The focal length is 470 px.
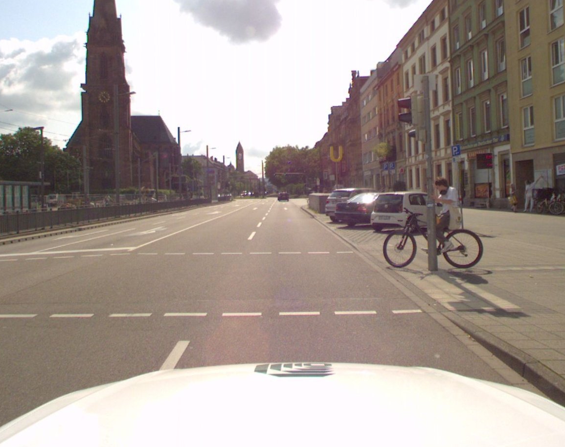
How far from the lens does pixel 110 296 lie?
688cm

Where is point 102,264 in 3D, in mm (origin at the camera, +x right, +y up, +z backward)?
(-3786, -828, -10158)

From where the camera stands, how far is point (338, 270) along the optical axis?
896 centimetres

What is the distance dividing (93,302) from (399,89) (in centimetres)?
5052

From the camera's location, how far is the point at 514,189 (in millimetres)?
25367

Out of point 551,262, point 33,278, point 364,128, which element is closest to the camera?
point 33,278

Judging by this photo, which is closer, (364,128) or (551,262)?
(551,262)

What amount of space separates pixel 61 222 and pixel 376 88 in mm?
48767

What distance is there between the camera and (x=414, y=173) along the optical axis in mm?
48426

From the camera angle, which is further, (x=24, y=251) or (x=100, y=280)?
(x=24, y=251)

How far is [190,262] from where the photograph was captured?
10.2 metres

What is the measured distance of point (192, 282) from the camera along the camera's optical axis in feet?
26.2

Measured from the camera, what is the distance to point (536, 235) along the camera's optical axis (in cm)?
1451

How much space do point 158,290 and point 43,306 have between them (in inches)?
61.4

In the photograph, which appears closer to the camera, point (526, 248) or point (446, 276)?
point (446, 276)

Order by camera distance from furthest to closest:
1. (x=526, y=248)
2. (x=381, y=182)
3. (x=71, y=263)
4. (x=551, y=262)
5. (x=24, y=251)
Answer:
1. (x=381, y=182)
2. (x=24, y=251)
3. (x=526, y=248)
4. (x=71, y=263)
5. (x=551, y=262)

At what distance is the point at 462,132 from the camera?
36.2m

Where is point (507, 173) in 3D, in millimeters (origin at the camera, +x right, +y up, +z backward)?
(14042, 3154, -29340)

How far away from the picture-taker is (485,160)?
2978 cm

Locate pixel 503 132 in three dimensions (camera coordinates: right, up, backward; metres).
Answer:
(13.63, 5.56, -28.81)

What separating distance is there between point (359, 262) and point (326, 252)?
184 centimetres

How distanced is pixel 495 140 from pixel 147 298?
28.2 m

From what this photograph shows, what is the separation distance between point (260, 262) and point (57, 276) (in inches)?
154
